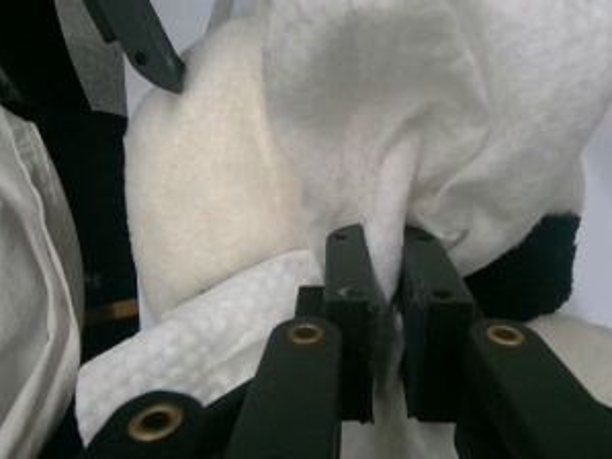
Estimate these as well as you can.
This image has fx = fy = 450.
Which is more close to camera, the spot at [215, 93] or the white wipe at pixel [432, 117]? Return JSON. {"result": "white wipe at pixel [432, 117]"}
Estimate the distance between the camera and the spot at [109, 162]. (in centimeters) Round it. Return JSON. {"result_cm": 38}
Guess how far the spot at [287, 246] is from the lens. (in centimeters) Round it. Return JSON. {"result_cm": 12}
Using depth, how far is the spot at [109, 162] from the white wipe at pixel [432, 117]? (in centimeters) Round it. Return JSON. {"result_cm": 34}
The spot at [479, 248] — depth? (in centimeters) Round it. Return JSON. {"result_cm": 11}
